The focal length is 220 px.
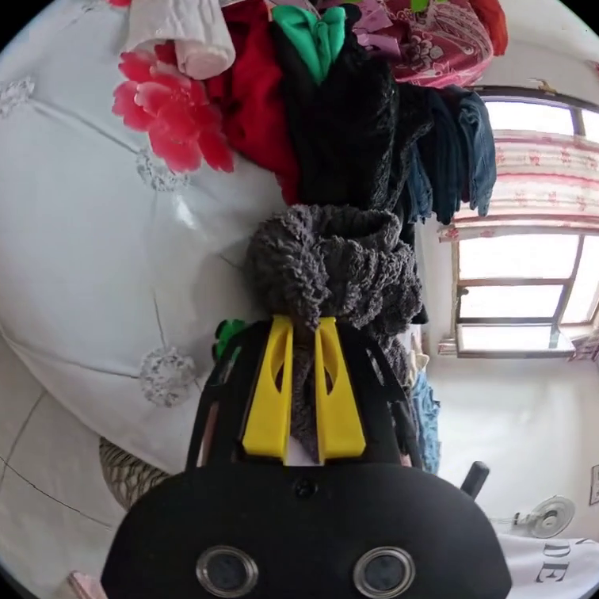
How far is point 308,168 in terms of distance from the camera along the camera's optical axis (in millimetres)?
189

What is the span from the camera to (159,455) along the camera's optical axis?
8.9 cm

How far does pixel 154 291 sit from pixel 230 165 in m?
0.10

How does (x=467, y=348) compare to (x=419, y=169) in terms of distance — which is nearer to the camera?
(x=419, y=169)

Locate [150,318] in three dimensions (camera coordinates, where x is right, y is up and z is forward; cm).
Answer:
(-7.1, -0.8, 9.3)

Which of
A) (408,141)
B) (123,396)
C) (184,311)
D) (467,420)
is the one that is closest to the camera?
(123,396)

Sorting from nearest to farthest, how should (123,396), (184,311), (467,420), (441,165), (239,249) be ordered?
(123,396), (184,311), (239,249), (441,165), (467,420)

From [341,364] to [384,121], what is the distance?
0.559 ft

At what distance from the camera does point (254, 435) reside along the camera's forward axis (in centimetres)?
6.1

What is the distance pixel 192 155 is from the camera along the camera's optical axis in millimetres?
114

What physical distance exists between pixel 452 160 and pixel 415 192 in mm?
126

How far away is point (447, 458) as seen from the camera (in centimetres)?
144.2

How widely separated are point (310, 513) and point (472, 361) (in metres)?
2.77

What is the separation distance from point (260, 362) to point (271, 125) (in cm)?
17.3

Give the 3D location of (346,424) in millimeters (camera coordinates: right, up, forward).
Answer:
(15, -41, 65)

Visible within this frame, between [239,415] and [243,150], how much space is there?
0.17 metres

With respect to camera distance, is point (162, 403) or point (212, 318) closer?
point (162, 403)

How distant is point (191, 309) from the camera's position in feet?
0.37

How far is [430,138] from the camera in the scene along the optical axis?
36.4 centimetres

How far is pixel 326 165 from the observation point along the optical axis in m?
0.18

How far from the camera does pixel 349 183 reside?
179 mm

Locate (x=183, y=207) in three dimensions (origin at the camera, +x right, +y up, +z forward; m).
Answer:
(-0.065, 0.052, 0.110)

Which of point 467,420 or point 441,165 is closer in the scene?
point 441,165
